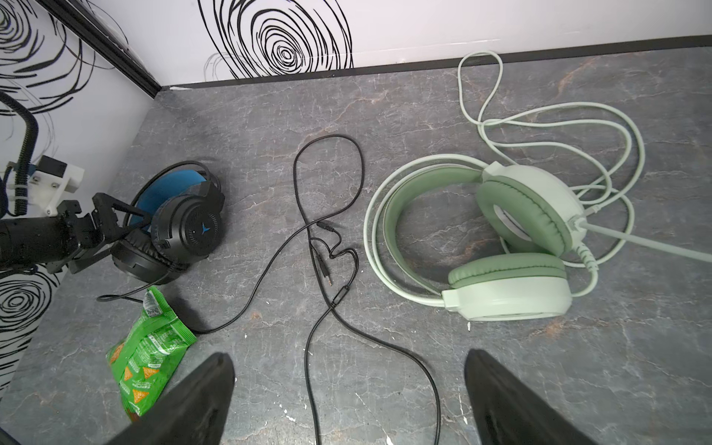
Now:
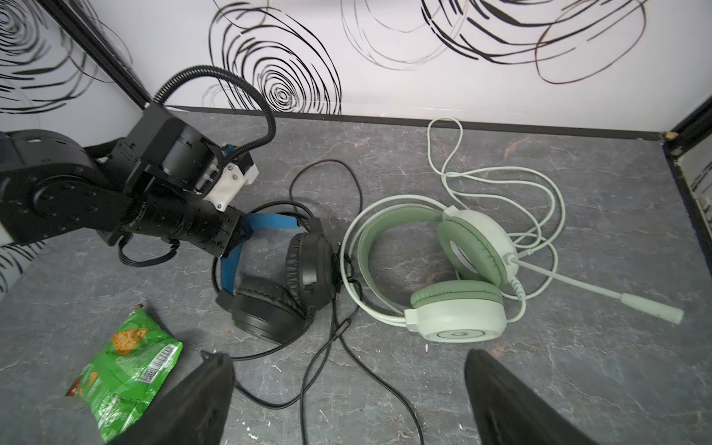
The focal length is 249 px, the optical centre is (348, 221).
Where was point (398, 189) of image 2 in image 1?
[426, 148]
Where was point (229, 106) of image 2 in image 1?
[232, 76]
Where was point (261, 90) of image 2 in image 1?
[263, 52]
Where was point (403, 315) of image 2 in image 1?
[440, 296]
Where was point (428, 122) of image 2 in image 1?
[458, 61]
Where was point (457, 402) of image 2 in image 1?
hidden
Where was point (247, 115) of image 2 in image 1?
[251, 83]
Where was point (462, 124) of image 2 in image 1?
[501, 56]
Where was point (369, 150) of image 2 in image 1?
[388, 105]
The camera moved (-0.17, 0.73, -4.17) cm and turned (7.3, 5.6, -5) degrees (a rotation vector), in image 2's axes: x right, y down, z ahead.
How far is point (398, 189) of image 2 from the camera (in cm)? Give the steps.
Same point in image 1: (426, 148)
Lens distortion: small
Without the rotation = (426, 148) rotated by (-7.3, -5.6, 5) degrees = (403, 188)
Parallax in x = 403 − 398 = 5 px, too small to triangulate
Estimated depth ≈ 44.7 cm
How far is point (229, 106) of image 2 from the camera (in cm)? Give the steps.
Same point in image 1: (232, 76)
Lens distortion: small, but non-square pixels can throw off triangulation
Estimated depth ≈ 66.3 cm
